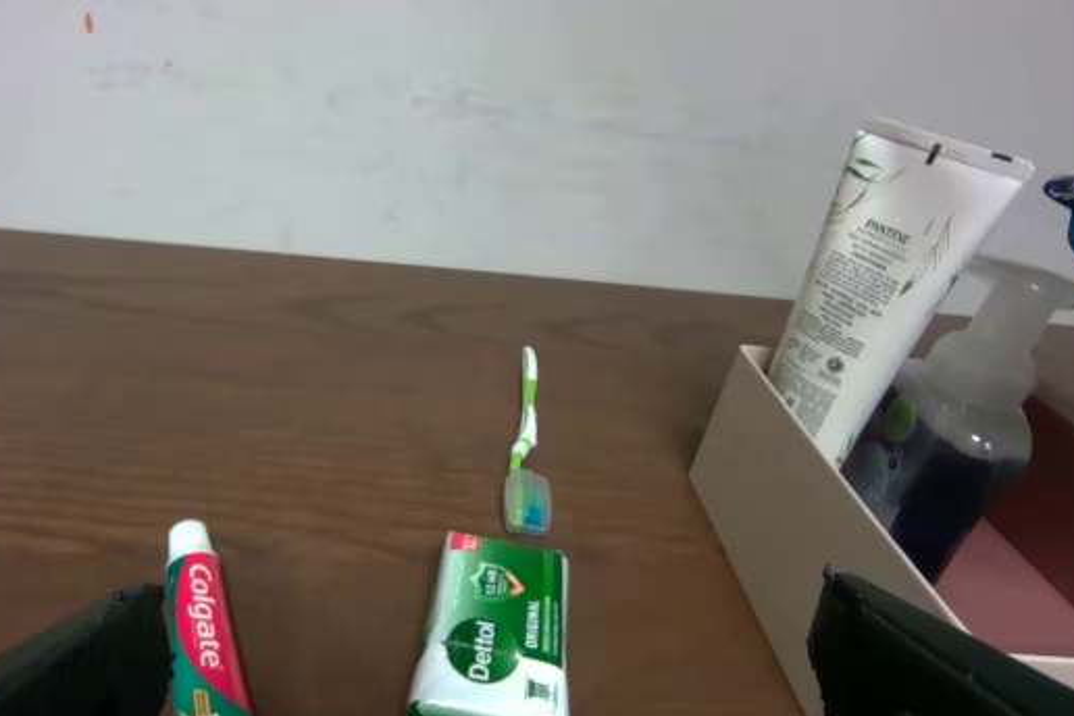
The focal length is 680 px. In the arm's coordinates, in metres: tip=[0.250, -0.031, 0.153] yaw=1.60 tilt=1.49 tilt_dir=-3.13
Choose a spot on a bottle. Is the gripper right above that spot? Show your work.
Bottle: at (941, 450)
Spot straight below the gripper: below the image
Offset right in the image ~ 0.221 m
Offset up in the image ~ 0.174 m
Image right, in the arm's axes = (cos(yaw), sin(yaw)) = (cos(1.60), sin(1.60)) = (-0.029, 1.000)
Image up, in the arm's axes = (-sin(yaw), cos(yaw)) = (-1.000, -0.029)
Move = offset right * image right + offset up * image up = 0.221 * (-0.029, 1.000) + 0.174 * (-1.000, -0.029) = (-0.180, 0.216) m
Target = tip + move = (0.250, -0.031) + (-0.180, 0.216) = (0.070, 0.185) m
Distance to move = sqrt((-0.180)**2 + 0.216**2) = 0.281 m
Lined up (within 0.02 m)? 0.281 >= 0.02, so no
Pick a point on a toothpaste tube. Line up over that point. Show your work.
Toothpaste tube: at (211, 689)
Spot straight below the gripper: below the image
Offset right in the image ~ -0.069 m
Offset up in the image ~ 0.080 m
Image right, in the arm's axes = (cos(yaw), sin(yaw)) = (cos(1.60), sin(1.60)) = (-0.029, 1.000)
Image up, in the arm's axes = (-sin(yaw), cos(yaw)) = (-1.000, -0.029)
Move = offset right * image right + offset up * image up = -0.069 * (-0.029, 1.000) + 0.080 * (-1.000, -0.029) = (-0.078, -0.071) m
Target = tip + move = (0.250, -0.031) + (-0.078, -0.071) = (0.172, -0.102) m
Distance to move = sqrt((-0.078)**2 + (-0.071)**2) = 0.105 m
Lined up before moving (within 0.02 m)? 0.105 >= 0.02, so no
